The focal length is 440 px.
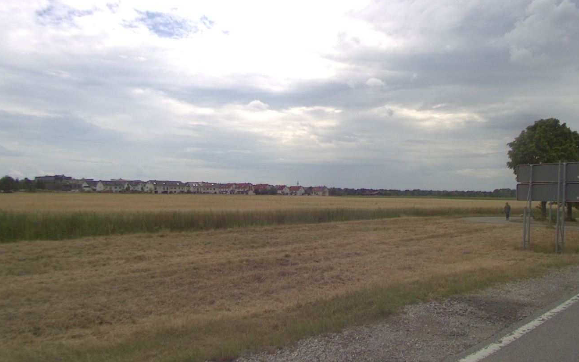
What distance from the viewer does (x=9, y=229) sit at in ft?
50.3

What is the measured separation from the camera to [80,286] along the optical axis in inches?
307

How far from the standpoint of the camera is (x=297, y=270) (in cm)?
949

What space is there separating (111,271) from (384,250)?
27.3ft

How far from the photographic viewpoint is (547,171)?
49.5 feet

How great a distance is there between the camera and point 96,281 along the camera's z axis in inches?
330

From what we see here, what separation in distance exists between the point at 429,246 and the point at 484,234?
6311 millimetres

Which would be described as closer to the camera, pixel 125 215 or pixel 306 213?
pixel 125 215

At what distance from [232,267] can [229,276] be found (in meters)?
1.15

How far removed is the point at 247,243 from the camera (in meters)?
14.9

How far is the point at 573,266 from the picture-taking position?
1000 cm

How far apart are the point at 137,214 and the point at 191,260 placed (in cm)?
895

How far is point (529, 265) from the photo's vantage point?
33.6ft

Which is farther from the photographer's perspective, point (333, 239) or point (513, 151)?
point (513, 151)

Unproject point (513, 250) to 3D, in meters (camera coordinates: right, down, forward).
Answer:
(7.26, 2.17, 14.12)

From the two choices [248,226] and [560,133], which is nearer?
[248,226]

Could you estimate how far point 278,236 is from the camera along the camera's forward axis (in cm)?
1763

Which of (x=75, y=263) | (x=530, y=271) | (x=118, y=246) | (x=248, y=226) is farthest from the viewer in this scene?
(x=248, y=226)

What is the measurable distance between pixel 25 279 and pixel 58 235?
7910 mm

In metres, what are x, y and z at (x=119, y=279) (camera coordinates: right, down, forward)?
(-3.23, 1.82, 8.45)

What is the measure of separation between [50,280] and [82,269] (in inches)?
56.2

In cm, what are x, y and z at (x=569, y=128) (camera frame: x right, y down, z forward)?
(2290, -413, 3594)

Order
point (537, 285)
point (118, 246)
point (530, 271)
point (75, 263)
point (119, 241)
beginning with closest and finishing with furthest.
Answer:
point (537, 285)
point (530, 271)
point (75, 263)
point (118, 246)
point (119, 241)
